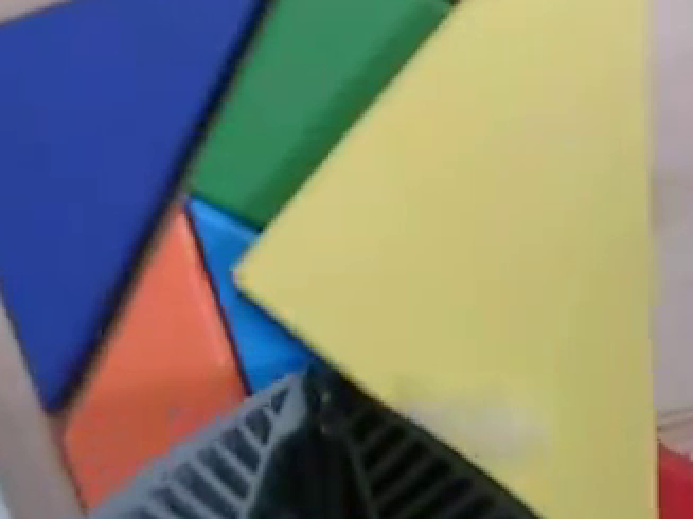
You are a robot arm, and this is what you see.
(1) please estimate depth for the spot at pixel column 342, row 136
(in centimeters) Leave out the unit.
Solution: 12.5
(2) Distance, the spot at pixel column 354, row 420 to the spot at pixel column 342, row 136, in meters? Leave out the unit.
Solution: 0.037
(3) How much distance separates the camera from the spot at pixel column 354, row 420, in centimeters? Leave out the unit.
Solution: 11.9
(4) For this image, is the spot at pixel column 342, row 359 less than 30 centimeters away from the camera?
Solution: Yes.
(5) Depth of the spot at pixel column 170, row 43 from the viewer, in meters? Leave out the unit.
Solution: 0.125
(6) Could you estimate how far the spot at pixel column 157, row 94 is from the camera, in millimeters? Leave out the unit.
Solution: 127
